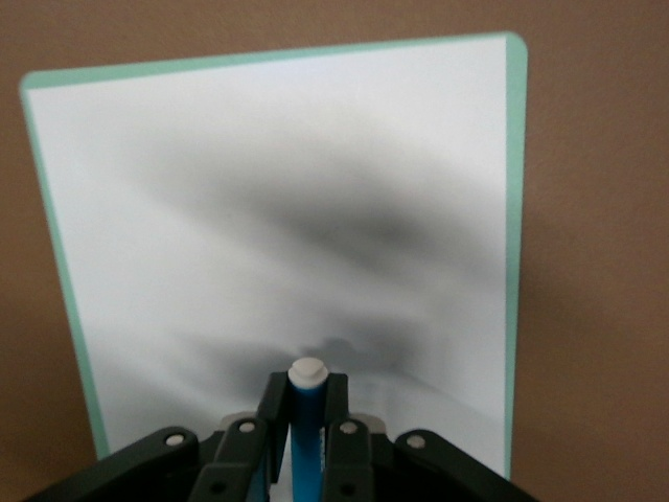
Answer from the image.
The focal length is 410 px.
The image puts the blue marker at (x=305, y=425) at a depth of 14.9 cm.
The estimated depth of the spot at (x=178, y=446) from the camera is 10.7 cm.
The scene depth at the spot at (x=625, y=387) is 19.1 cm.
The board at (x=261, y=189) appears at a camera distance of 18.4 cm.
Measured from the camera, the spot at (x=581, y=22) is 16.1 cm away.
